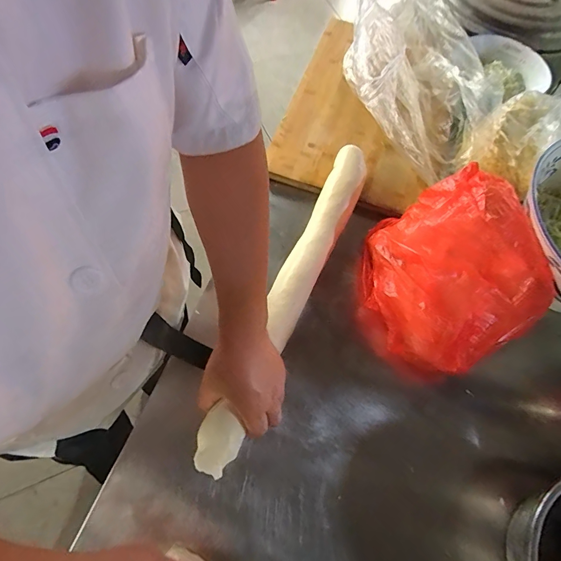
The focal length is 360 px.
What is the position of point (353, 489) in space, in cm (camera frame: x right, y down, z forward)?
(9.6, 27.5, 47.7)

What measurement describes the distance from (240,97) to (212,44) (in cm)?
4.8

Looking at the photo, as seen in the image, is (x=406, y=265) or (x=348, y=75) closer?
(x=406, y=265)

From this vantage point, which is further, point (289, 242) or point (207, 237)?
point (289, 242)

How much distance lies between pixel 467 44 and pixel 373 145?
10.31 inches

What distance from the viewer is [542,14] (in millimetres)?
973

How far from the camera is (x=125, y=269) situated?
0.266 m

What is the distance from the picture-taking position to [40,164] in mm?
201

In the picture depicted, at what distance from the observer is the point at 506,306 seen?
1.594ft

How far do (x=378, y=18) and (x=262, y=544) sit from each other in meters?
0.861

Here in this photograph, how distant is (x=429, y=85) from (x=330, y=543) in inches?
31.45

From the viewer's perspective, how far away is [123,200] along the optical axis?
0.236 m

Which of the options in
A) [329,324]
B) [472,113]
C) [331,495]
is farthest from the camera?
[472,113]

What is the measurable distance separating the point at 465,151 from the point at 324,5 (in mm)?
2125

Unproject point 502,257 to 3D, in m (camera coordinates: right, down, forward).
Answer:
(0.298, -0.031, 0.487)

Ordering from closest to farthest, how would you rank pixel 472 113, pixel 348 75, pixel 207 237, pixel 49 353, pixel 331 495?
pixel 49 353 → pixel 207 237 → pixel 331 495 → pixel 472 113 → pixel 348 75

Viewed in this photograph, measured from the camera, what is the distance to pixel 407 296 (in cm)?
50.4

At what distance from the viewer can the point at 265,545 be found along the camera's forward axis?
443 mm

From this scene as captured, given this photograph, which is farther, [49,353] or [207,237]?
[207,237]

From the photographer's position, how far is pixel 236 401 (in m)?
0.413

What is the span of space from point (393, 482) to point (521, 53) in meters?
0.859

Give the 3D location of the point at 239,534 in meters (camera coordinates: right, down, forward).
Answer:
(-0.051, 0.312, 0.446)

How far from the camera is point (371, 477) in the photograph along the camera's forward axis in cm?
48.7
